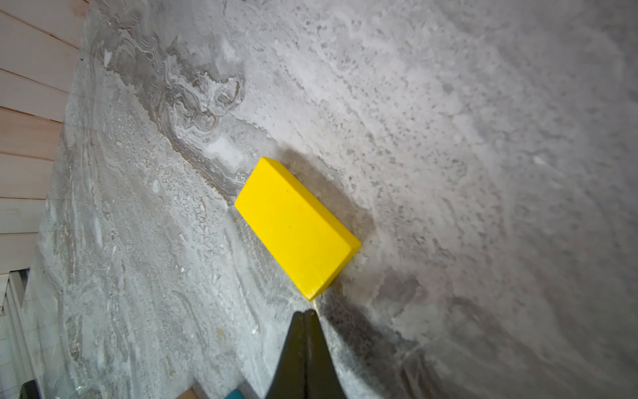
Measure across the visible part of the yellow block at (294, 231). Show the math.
Physical span ≈ 6.0 cm
Edges: (245, 182), (337, 274)
Apparent span = √((337 − 245)² + (274 − 182)²) = 130 px
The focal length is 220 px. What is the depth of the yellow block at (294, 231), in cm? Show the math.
Distance from the camera = focal length × physical span / apparent span = 220 × 6.0 / 130 = 10.2 cm
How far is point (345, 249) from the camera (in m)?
0.086
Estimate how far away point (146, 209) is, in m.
0.187
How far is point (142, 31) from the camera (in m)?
0.209
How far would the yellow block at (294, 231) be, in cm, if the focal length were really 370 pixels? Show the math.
Distance from the camera = focal length × physical span / apparent span = 370 × 6.0 / 130 = 17.1 cm
